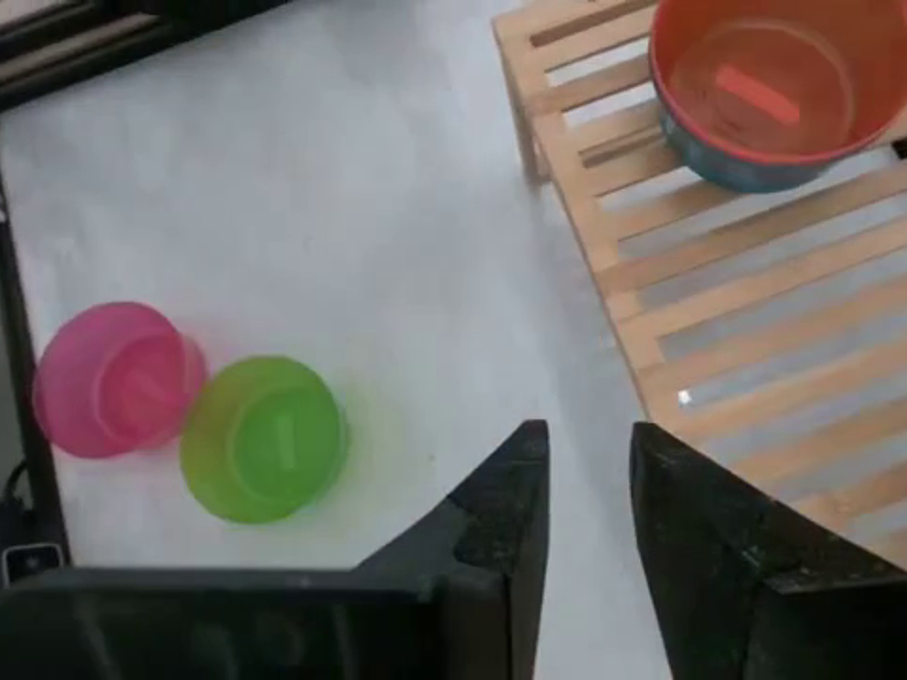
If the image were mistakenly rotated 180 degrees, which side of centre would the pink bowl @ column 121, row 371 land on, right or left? Right
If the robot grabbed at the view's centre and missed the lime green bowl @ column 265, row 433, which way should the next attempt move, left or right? Left
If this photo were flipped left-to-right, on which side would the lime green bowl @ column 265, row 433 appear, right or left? Right
